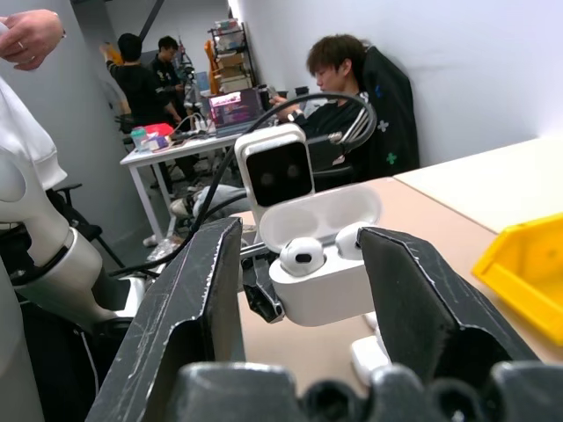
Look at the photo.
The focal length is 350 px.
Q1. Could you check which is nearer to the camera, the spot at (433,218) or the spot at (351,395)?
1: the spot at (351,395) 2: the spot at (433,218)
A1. 1

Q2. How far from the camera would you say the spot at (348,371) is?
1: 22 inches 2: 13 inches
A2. 2

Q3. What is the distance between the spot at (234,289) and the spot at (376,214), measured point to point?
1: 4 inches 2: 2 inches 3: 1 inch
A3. 1

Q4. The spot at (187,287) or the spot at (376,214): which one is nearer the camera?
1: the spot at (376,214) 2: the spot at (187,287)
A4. 2

